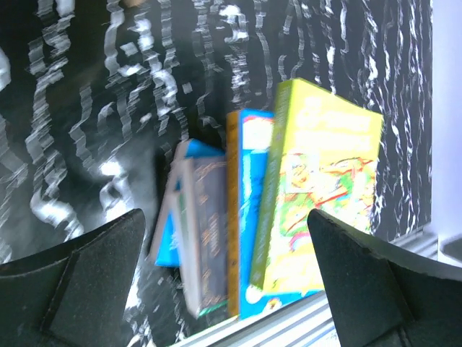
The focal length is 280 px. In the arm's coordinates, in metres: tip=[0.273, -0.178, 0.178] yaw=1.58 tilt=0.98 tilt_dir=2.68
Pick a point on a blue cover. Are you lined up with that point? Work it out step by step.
Blue cover: pixel (167, 256)
Where the gripper would land, going straight down: (136, 189)
Gap right in the picture ≈ 0.026 m
Gap up in the picture ≈ -0.067 m
Picture right, in the arm's axes = (cos(yaw), sin(yaw)) = (cos(1.58), sin(1.58)) = (-0.009, 1.000)
Picture up, in the arm's axes = (-sin(yaw), cos(yaw)) = (-1.000, -0.009)
Move = gap right × picture right + gap up × picture up = 0.026 × (-0.009, 1.000) + (-0.067) × (-1.000, -0.009) = (0.067, 0.027) m
Target = tip + move = (0.273, -0.178) + (0.067, 0.027) = (0.340, -0.151) m
Distance to move = √(0.067² + 0.027²) = 0.072 m
Lined up (within 0.02 m)? 0.072 ≥ 0.02, so no
